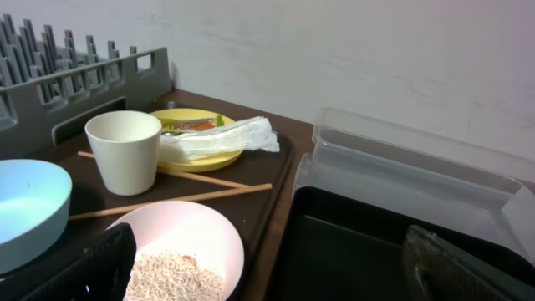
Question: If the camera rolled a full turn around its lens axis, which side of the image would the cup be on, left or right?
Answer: left

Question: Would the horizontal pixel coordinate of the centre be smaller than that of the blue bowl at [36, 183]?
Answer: no

